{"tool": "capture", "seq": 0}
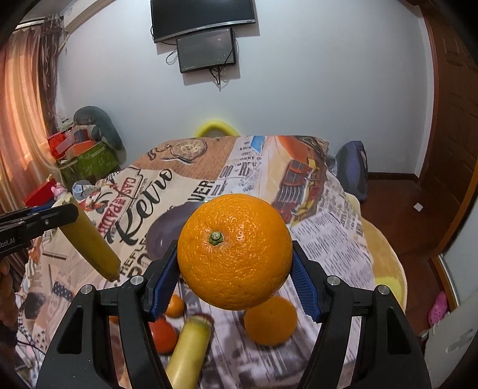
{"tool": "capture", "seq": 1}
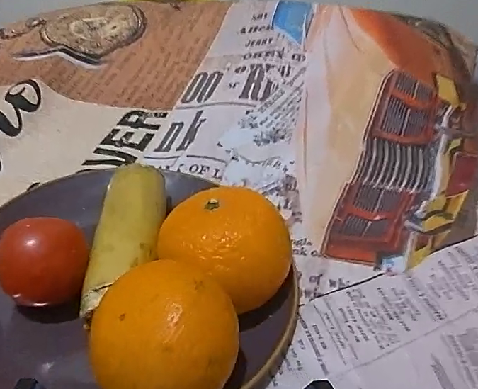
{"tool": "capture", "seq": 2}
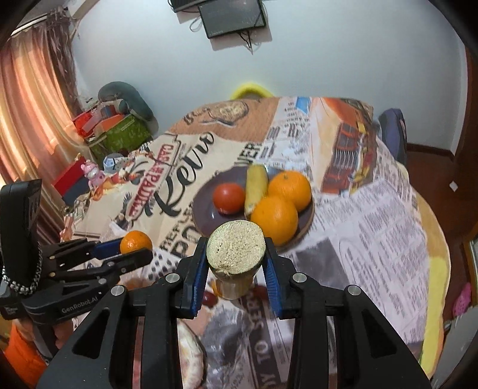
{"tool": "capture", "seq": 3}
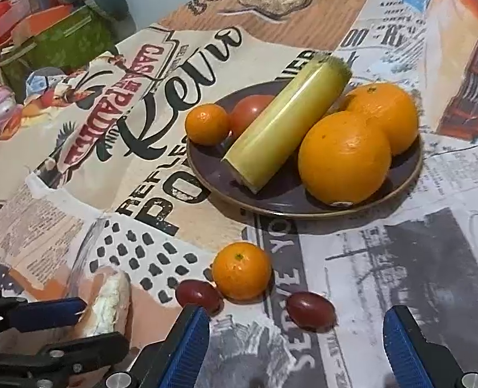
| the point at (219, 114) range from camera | 27.6 centimetres. |
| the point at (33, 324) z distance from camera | 18.5 centimetres. |
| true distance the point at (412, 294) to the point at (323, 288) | 5.4 centimetres. |
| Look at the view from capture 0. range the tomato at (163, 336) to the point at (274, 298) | 13.8 centimetres. |
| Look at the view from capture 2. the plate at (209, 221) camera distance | 28.5 centimetres. |
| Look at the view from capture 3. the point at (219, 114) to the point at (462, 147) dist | 20.6 centimetres. |
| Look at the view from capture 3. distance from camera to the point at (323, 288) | 20.0 centimetres. |
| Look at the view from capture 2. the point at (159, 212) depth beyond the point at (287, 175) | 7.9 centimetres. |
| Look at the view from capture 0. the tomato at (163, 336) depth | 15.4 centimetres. |
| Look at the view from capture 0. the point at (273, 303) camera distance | 18.5 centimetres. |
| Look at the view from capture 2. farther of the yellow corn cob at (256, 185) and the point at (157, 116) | The point at (157, 116). |
